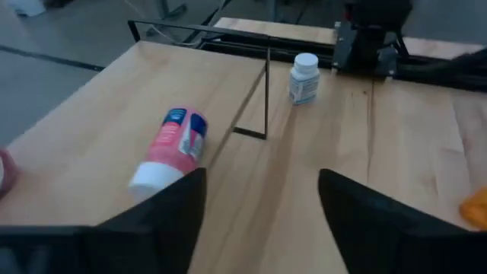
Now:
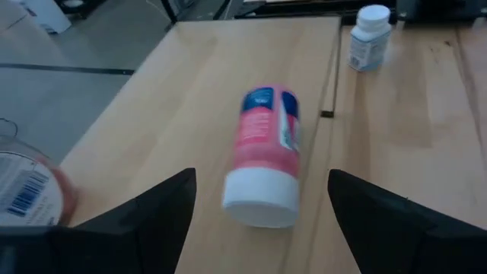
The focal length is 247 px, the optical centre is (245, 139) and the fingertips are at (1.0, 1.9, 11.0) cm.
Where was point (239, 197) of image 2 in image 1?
[138, 181]
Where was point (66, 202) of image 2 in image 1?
[5, 180]
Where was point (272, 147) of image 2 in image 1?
[172, 150]
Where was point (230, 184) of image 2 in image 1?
[138, 172]
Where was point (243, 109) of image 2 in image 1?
[164, 122]
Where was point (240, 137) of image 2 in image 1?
[155, 141]
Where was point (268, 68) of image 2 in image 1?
[198, 92]
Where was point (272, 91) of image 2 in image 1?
[185, 112]
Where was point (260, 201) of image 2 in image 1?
[146, 184]
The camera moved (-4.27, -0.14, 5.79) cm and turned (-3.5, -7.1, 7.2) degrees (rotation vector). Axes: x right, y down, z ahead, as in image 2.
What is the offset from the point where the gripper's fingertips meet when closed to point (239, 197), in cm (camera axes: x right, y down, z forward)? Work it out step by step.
Same point in image 1: (138, 181)
Lens distortion: small
With the camera's turn undone = (138, 181) rotated by (3.5, 7.1, -7.2) degrees = (178, 175)
Disparity in x = 178 - 239 = -61 px
Pixels from centre = 178 - 245 = -67 px
Depth = (focal length × move right - pixels from centre × move ahead) / disparity = (247 × (-4.27) - (-67) × 5.79) / (-61) = (-1054.69 - (-387.93)) / (-61) = -666.76 / (-61) = 10.9 cm
Right of the camera = (x - centre x) × depth / focal length = (239 - 245) × 10.9 / 247 = -0.3 cm
Down from the camera = (y - centre y) × depth / focal length = (197 - 139) × 10.9 / 247 = 2.6 cm
Offset = (right, down, depth) - fingertips = (-0.3, 2.6, 10.9) - (1.0, 1.9, 11.0) = (-1.3, 0.7, -0.1) cm
Between the fingers? yes
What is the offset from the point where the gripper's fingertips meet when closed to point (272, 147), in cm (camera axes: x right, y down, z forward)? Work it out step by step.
Same point in image 1: (172, 150)
Lens distortion: small
With the camera's turn undone = (172, 150) rotated by (3.5, 7.1, -7.2) degrees = (205, 142)
Disparity in x = 205 - 272 = -67 px
Pixels from centre = 205 - 245 = -40 px
Depth = (focal length × move right - pixels from centre × move ahead) / disparity = (247 × (-4.27) - (-40) × 5.79) / (-67) = (-1054.69 - (-231.6)) / (-67) = -823.09 / (-67) = 12.3 cm
Right of the camera = (x - centre x) × depth / focal length = (272 - 245) × 12.3 / 247 = 1.3 cm
Down from the camera = (y - centre y) × depth / focal length = (147 - 139) × 12.3 / 247 = 0.4 cm
Offset = (right, down, depth) - fingertips = (1.3, 0.4, 12.3) - (1.0, 1.9, 11.0) = (0.3, -1.5, 1.3) cm
Between the fingers? no
